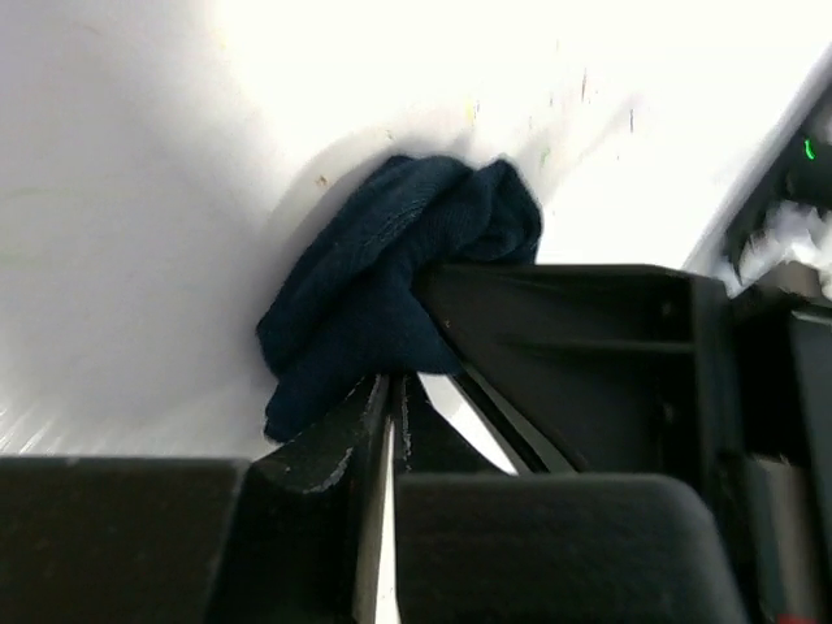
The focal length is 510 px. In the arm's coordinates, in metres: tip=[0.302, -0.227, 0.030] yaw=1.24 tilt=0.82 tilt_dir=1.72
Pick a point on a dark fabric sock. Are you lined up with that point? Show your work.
Dark fabric sock: pixel (345, 319)
Spot straight below the gripper: (393, 375)
Gap right in the image ~ -0.012 m
Gap up in the image ~ 0.022 m
Image right, in the arm's axes = (cos(yaw), sin(yaw)) = (cos(1.24), sin(1.24)) = (0.325, 0.946)
Image up, in the arm's axes = (-sin(yaw), cos(yaw)) = (-0.946, 0.325)
Move = gap right * image right + gap up * image up = -0.012 * (0.325, 0.946) + 0.022 * (-0.946, 0.325) = (-0.025, -0.004) m
Goal = tip + move = (0.302, -0.227) + (-0.025, -0.004) = (0.277, -0.231) m
Length of the move = sqrt((-0.025)**2 + (-0.004)**2) = 0.025 m
Lined up (within 0.02 m)? 0.025 >= 0.02, so no
